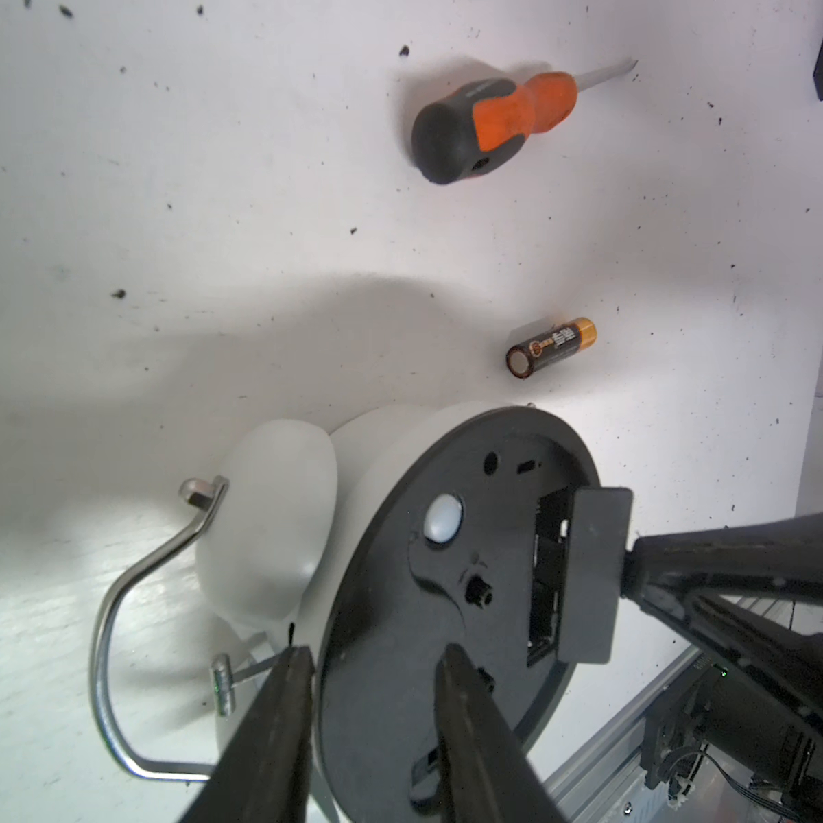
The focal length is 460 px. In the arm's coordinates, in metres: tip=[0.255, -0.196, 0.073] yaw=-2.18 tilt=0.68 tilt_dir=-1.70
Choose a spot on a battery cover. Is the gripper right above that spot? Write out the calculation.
Battery cover: at (590, 571)
Where the gripper would land: (349, 639)
Gap right in the picture ~ 0.078 m
Gap up in the picture ~ -0.004 m
Picture right, in the arm's axes = (cos(yaw), sin(yaw)) = (cos(-2.18), sin(-2.18)) = (-0.572, -0.820)
Picture up, in the arm's axes = (-sin(yaw), cos(yaw)) = (0.820, -0.572)
Move = gap right * picture right + gap up * picture up = 0.078 * (-0.572, -0.820) + (-0.004) * (0.820, -0.572) = (-0.048, -0.062) m
Goal = tip + move = (0.255, -0.196) + (-0.048, -0.062) = (0.207, -0.258) m
Length of the move = sqrt((-0.048)**2 + (-0.062)**2) = 0.078 m
Lined up (within 0.02 m)? 0.078 >= 0.02, so no
